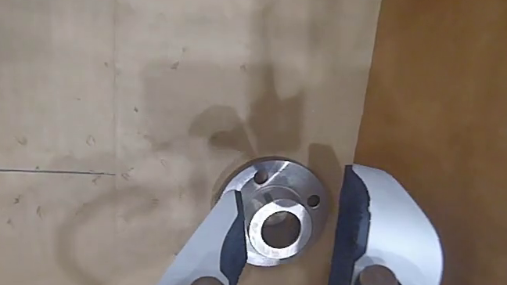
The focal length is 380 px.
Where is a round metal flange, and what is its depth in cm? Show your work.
Position in the image: (284, 200)
Edge pixels: (264, 160), (297, 255)
Size in the image = √((297 − 264)² + (255 − 160)²) = 101 px
Actual size ≈ 5.1 cm
Depth = focal length × actual size ÷ size in the image = 380 × 5.1 ÷ 101 = 19.2 cm
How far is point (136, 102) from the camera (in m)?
0.16
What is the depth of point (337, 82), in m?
0.18
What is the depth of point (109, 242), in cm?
17.6
